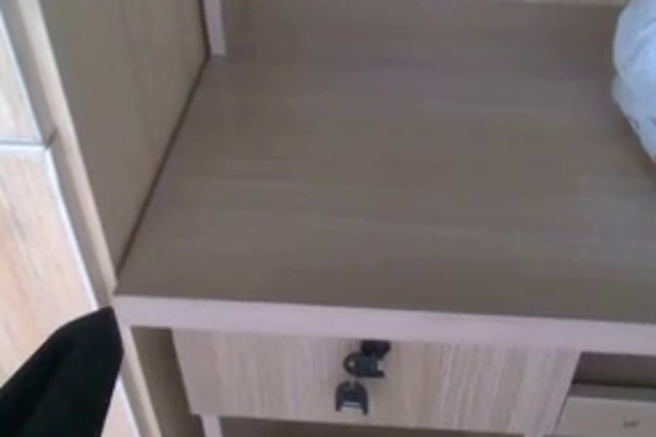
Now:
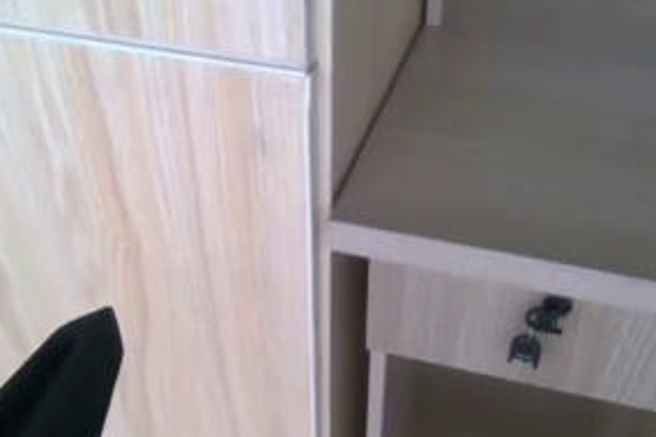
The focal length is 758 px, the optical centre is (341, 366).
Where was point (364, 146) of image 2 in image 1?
[150, 202]
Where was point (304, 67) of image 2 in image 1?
[41, 141]
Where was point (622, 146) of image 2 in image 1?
[423, 165]
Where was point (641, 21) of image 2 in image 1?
[433, 27]
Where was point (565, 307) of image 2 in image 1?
[382, 349]
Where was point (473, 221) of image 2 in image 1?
[272, 273]
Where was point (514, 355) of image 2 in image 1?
[341, 402]
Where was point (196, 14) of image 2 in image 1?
out of view
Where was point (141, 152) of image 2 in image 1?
out of view
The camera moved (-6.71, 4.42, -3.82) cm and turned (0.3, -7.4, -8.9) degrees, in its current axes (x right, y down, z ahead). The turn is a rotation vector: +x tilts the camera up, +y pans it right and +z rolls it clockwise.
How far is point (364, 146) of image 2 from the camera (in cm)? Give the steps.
In image 1: (150, 202)
Lens distortion: small
Corrected for the turn = (150, 202) rotated by (-0.3, 7.4, 8.9) degrees = (278, 190)
Shift in x = 278 − 364 = -86 px
Pixels from centre = 278 − 341 = -63 px
Depth = (focal length × move right − pixels from centre × move ahead) ÷ shift = (758 × (-6.71) − (-63) × (-3.82)) ÷ (-86) = (-5086.18 − 240.66) ÷ (-86) = -5326.84 ÷ (-86) = 61.9 cm
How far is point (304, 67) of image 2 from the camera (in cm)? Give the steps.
In image 1: (41, 141)
Lens distortion: small
Corrected for the turn = (41, 141) rotated by (-0.3, 7.4, 8.9) degrees = (185, 119)
Shift in x = 185 − 304 = -119 px
Pixels from centre = 185 − 341 = -156 px
Depth = (focal length × move right − pixels from centre × move ahead) ÷ shift = (758 × (-6.71) − (-156) × (-3.82)) ÷ (-119) = (-5086.18 − 595.92) ÷ (-119) = -5682.1 ÷ (-119) = 47.7 cm
